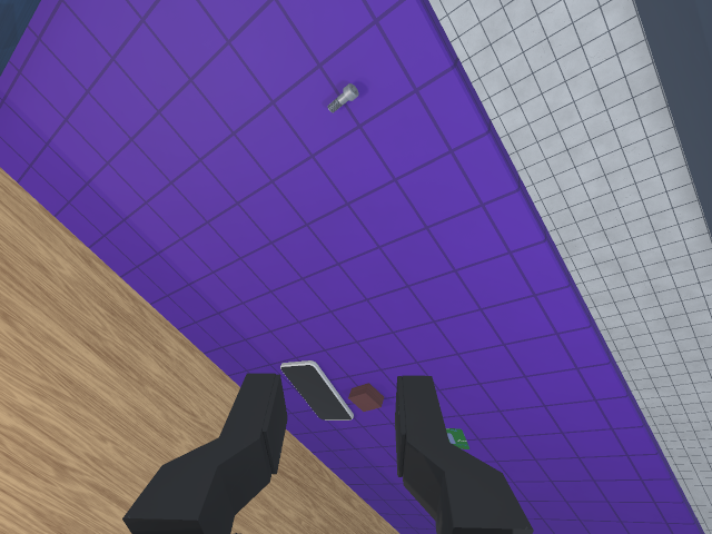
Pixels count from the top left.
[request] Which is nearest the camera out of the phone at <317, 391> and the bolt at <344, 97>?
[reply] The bolt
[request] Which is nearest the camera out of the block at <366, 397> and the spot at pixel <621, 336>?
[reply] The block at <366, 397>
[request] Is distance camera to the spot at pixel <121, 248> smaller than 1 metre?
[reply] Yes
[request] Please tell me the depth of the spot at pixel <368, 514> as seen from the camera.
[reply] 128 centimetres
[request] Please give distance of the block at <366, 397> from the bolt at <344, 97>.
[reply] 43 centimetres
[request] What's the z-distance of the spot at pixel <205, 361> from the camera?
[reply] 101 centimetres
